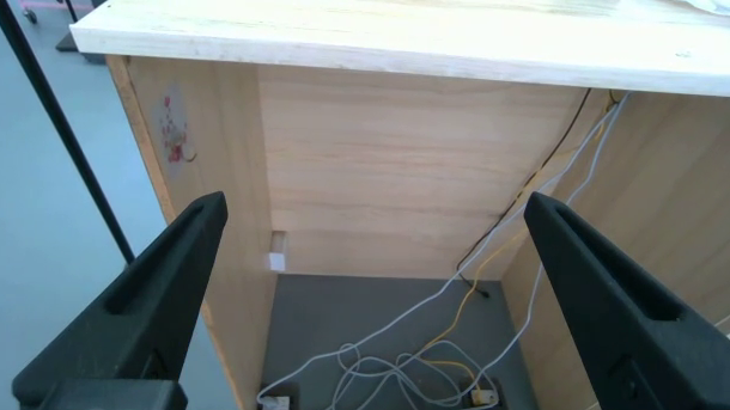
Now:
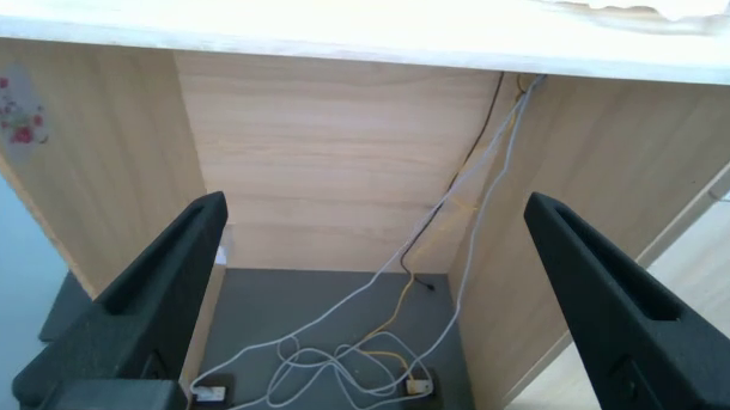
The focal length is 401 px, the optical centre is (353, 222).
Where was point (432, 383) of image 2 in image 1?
[497, 393]
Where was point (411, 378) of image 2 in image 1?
[477, 388]
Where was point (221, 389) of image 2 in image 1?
[286, 398]
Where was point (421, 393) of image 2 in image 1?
[488, 404]
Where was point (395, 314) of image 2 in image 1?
[453, 322]
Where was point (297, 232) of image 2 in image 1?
[356, 239]
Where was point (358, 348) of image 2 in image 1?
[419, 357]
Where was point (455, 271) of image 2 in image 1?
[509, 279]
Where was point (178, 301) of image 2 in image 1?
on the gripper
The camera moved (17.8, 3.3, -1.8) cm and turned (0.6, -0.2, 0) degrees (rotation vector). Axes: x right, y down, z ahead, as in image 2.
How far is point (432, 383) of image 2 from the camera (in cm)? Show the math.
Same point in image 1: (497, 393)
Lens distortion: small
Corrected for the turn = (497, 393) rotated by (-0.6, 0.2, 0) degrees = (499, 398)
Disparity in x = 499 - 432 = 67 px
Pixels from centre = 499 - 353 = 146 px
Depth = (focal length * move right - pixels from centre * move ahead) / disparity = (401 * 17.8 - 146 * (-1.8)) / 67 = (7137.8 - (-262.8)) / 67 = 7400.6 / 67 = 110.5 cm
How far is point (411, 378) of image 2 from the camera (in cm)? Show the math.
Same point in image 1: (477, 388)
Lens distortion: small
Corrected for the turn = (477, 388) rotated by (-0.6, 0.2, 0) degrees = (479, 393)
Disparity in x = 479 - 411 = 68 px
Pixels from centre = 479 - 353 = 126 px
Depth = (focal length * move right - pixels from centre * move ahead) / disparity = (401 * 17.8 - 126 * (-1.8)) / 68 = (7137.8 - (-226.8)) / 68 = 7364.6 / 68 = 108.3 cm
